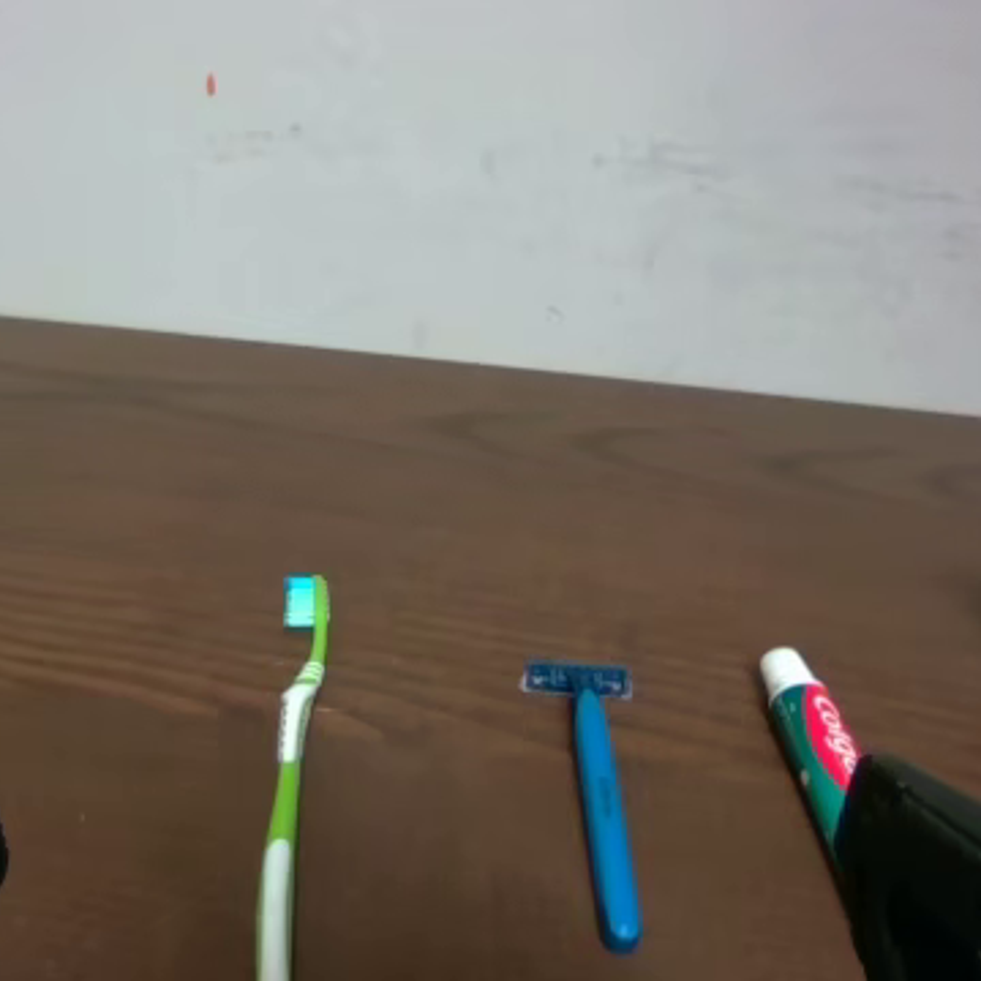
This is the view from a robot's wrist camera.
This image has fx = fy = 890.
Question: To stop the toothpaste tube @ [813, 734] from being pushed sideways into the toothbrush @ [303, 587], which side of the toothpaste tube @ [813, 734] should a stopper go on, left or right, as the camera sees it?
Answer: left

Question: If someone who confuses left with right were asked to point at the object on the left here, which would they point at, the toothbrush @ [303, 587] or the white cap @ [783, 666]?
Answer: the white cap

Question: In a mirrored copy of the camera image, which side of the toothpaste tube @ [813, 734] would the blue razor @ [589, 682] appear on: right or left?
Answer: right

Question: From the camera's view, which side of the blue razor @ [589, 682] should I push, left or right, to slide it toward the white cap @ [783, 666]?
Answer: left

